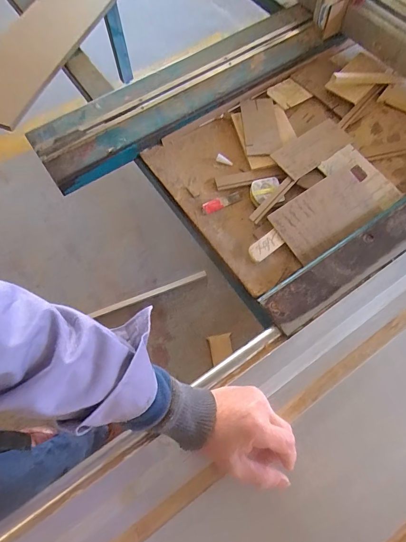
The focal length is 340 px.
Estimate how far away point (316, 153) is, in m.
0.630
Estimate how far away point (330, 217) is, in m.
0.569
